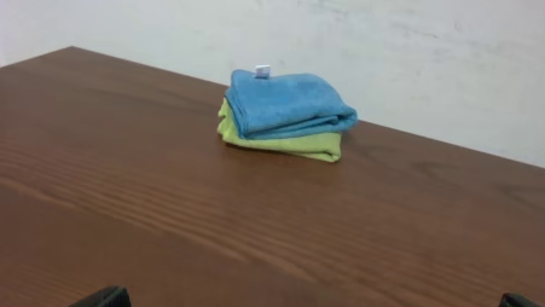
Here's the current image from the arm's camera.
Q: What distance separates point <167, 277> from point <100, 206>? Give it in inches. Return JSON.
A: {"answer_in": 4.3}
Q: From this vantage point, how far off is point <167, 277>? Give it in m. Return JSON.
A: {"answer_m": 0.312}
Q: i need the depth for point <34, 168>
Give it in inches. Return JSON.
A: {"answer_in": 16.3}
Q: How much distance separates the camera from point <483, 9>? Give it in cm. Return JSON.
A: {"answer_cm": 53.3}
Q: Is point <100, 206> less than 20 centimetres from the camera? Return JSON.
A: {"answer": false}
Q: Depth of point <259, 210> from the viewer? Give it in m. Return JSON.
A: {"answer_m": 0.395}
